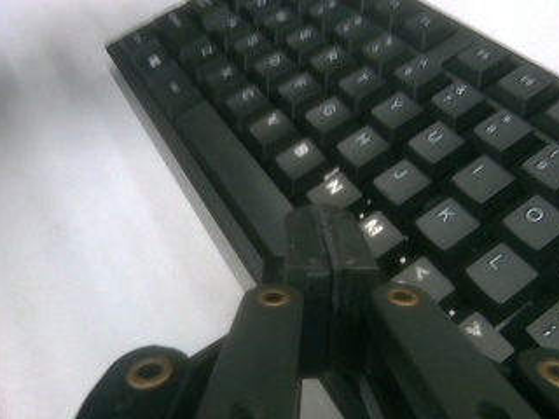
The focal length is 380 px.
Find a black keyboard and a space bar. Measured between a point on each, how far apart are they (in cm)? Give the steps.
Black keyboard: at (348, 105), depth ≈ 14.2 cm
Space bar: at (259, 205), depth ≈ 12.6 cm
Offset in the image plane ≈ 5.0 cm
Depth offset = 14.2 - 12.6 = 1.6 cm
Straight-line distance = √(offset in the image plane² + depth offset²) = √(5.0² + 1.6²) = 5.2 cm
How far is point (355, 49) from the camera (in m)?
0.155
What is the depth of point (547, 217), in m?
0.105
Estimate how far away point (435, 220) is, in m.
0.110
